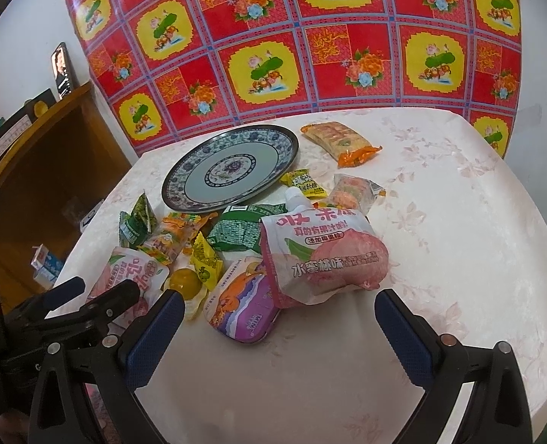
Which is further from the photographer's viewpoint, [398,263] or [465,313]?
[398,263]

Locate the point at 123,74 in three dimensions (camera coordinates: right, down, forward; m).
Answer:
(-0.315, -0.306, 0.338)

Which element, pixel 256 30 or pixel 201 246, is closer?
pixel 201 246

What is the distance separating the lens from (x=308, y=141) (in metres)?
0.29

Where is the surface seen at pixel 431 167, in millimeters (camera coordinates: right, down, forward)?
(161, -56, 194)

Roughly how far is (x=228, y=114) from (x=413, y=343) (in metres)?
0.44

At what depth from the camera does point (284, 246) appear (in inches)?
4.99

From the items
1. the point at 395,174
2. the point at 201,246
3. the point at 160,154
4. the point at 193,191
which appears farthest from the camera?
the point at 160,154

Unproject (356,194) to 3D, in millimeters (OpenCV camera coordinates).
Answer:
(66, -22, 176)

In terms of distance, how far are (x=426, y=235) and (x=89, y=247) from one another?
1.368 feet

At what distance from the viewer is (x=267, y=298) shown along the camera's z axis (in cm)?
14.0

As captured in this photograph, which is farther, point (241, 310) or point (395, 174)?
point (395, 174)

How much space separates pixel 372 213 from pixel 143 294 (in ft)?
0.66

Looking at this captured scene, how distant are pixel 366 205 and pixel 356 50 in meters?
0.27

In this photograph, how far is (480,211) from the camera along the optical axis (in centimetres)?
14.3

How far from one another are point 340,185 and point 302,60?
255mm

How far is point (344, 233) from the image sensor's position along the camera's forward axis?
0.459ft

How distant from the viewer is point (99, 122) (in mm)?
414

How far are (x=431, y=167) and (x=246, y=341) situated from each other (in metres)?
0.23

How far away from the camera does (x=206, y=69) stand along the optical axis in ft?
1.09

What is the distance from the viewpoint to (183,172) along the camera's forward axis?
11.82 inches

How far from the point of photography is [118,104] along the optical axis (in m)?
0.40

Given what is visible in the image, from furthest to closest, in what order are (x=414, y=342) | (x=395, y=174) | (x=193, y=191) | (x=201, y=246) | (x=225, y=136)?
(x=225, y=136) → (x=193, y=191) → (x=395, y=174) → (x=201, y=246) → (x=414, y=342)
